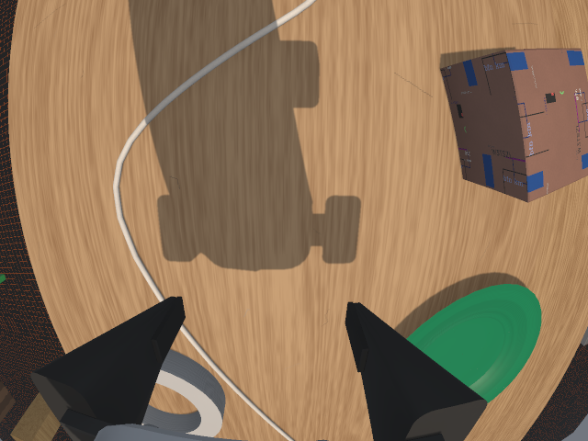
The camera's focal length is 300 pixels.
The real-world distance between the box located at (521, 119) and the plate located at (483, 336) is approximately 199 mm.
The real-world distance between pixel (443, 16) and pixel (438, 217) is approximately 135 mm.
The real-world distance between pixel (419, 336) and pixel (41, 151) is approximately 306 mm.
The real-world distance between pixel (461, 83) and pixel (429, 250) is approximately 111 mm.
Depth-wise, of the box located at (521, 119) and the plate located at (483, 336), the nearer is the box.
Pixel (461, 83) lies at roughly 138 mm from the camera.
